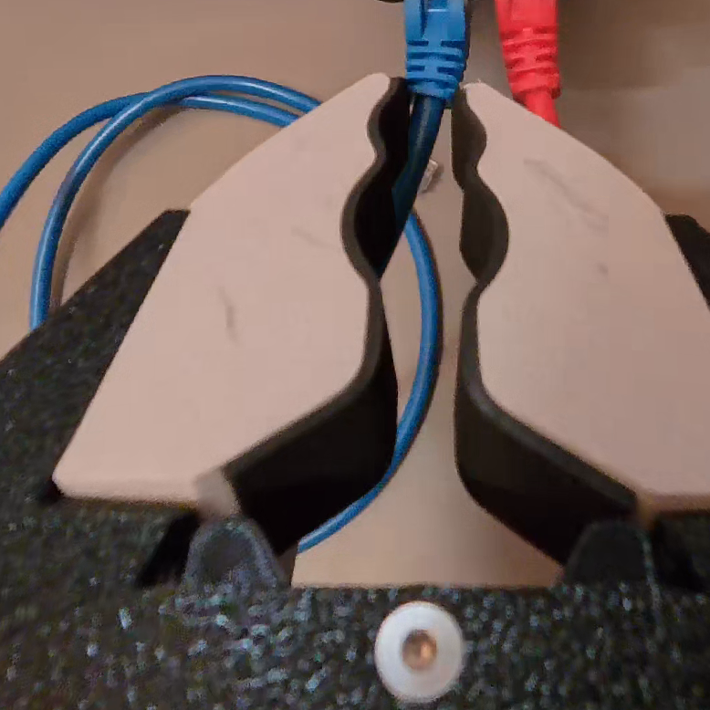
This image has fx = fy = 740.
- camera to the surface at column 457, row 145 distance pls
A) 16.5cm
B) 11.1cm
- B
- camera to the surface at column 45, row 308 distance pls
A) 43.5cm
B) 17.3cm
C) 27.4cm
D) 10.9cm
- C
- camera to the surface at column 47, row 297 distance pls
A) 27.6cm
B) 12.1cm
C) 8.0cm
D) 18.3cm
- A
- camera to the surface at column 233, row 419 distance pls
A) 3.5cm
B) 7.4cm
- B
